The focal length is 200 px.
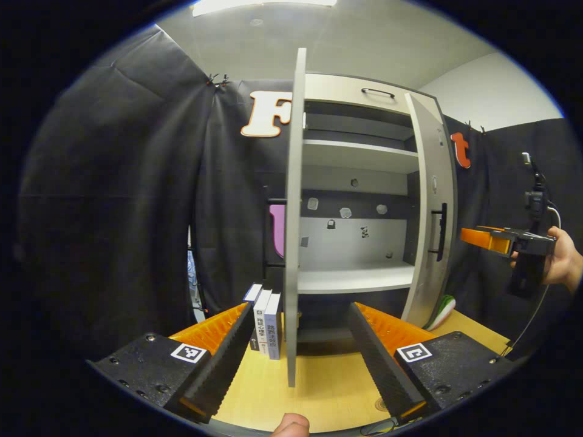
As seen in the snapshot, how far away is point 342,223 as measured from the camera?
0.732 metres

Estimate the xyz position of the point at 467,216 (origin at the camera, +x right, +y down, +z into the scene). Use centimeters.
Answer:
(92.9, -1.9, 71.8)

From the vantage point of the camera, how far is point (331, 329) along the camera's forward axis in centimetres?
51.6

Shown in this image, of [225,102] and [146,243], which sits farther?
[225,102]

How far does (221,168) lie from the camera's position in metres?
0.785

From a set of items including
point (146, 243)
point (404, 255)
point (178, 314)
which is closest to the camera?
point (146, 243)

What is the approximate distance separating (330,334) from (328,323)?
64 mm

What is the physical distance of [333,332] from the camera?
497mm

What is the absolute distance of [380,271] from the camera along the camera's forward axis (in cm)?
62.3

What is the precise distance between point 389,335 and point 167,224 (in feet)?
2.309

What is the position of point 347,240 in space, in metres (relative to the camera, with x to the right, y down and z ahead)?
(0.218, 0.099, 0.735)

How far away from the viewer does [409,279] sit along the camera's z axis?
0.506m

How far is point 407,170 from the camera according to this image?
2.143 feet

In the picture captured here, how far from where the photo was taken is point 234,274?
819mm

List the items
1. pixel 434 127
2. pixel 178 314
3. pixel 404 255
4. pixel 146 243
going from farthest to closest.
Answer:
pixel 404 255, pixel 178 314, pixel 146 243, pixel 434 127

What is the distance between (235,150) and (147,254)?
23.30 inches

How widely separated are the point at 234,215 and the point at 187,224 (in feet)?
0.672

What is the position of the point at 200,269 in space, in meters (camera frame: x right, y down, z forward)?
(-0.405, 0.252, 0.769)

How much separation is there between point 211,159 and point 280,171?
0.312m

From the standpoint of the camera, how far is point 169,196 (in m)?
0.586

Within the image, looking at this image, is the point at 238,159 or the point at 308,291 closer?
the point at 308,291

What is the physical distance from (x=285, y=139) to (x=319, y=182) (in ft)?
0.874
